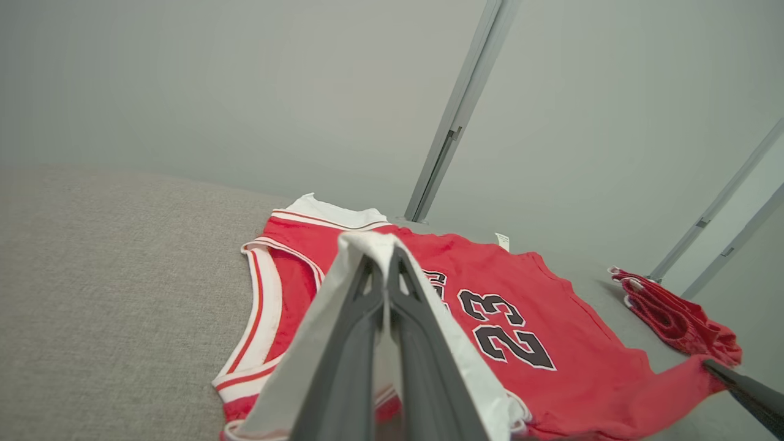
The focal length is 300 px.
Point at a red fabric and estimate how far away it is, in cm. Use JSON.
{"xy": [674, 316], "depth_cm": 41.7}
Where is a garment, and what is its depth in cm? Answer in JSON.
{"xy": [584, 383], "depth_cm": 27.3}
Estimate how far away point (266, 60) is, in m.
0.577
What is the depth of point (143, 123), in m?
0.588
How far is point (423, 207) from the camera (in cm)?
83.7
